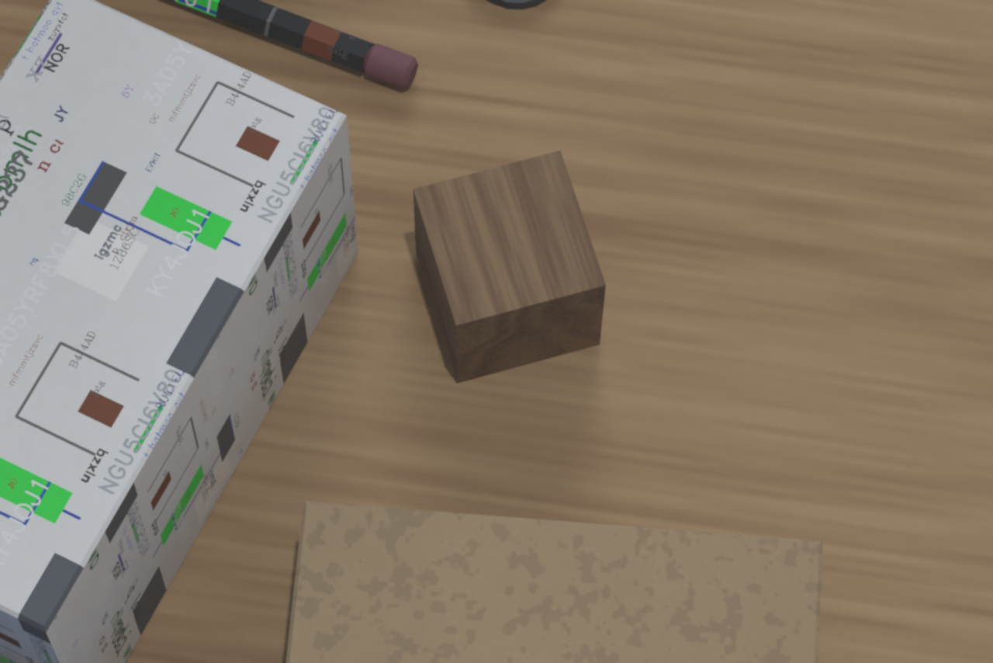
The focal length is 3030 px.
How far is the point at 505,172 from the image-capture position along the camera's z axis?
65.5 centimetres

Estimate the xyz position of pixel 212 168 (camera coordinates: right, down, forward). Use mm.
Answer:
(-58, -33, 614)

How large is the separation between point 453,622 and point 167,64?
128mm

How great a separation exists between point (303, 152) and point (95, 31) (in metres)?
0.052

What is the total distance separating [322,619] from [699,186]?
14.4cm

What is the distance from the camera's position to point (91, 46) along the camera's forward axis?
624 millimetres

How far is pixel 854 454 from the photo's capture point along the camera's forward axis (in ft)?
2.184

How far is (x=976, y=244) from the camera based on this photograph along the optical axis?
0.685m

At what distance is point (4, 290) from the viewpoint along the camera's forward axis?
603mm

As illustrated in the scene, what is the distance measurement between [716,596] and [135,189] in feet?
0.472

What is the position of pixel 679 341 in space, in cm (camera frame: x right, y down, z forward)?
(4.1, 0.2, 67.6)

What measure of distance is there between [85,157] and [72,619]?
94 mm

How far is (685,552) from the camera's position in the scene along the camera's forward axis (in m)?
0.620

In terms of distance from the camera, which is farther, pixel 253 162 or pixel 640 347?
pixel 640 347

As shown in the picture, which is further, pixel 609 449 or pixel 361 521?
pixel 609 449

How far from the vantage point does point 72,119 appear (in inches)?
24.32

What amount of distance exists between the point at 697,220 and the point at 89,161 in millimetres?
148

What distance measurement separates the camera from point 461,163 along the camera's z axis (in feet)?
2.271

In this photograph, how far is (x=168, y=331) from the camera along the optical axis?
60.0 centimetres

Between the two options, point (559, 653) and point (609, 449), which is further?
point (609, 449)

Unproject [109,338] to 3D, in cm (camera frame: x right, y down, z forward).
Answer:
(-7.6, 0.1, 59.9)
